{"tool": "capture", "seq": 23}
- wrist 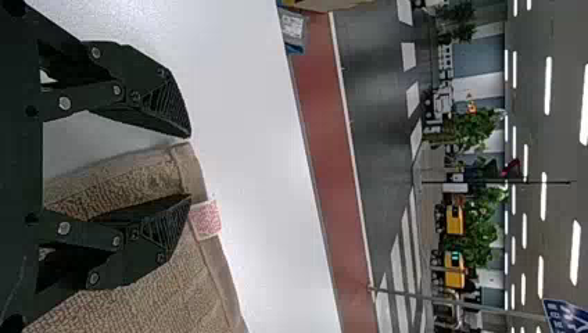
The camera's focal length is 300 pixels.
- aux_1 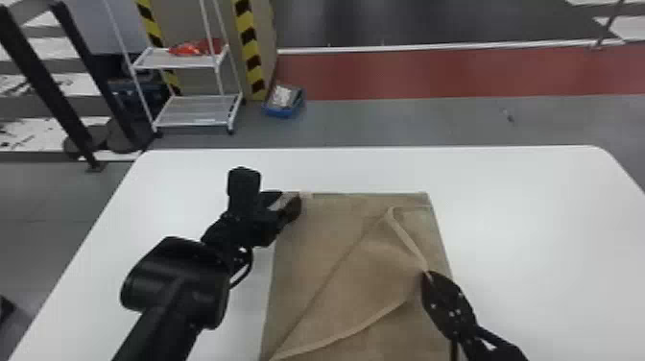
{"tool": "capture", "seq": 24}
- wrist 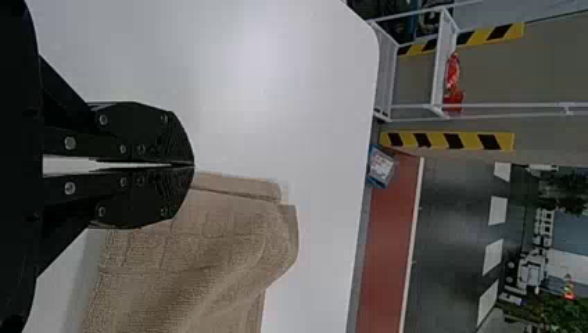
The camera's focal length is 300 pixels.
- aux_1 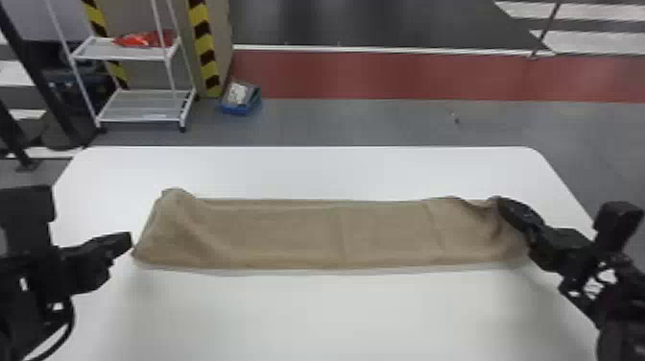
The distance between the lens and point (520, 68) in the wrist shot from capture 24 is 5 ft.
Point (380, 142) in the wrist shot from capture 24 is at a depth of 7 ft.
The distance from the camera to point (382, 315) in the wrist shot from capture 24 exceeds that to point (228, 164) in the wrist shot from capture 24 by 7 ft.
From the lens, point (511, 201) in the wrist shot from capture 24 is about 24 ft away.
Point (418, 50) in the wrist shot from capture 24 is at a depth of 7 ft.
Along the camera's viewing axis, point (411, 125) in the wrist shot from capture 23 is 20 ft out.
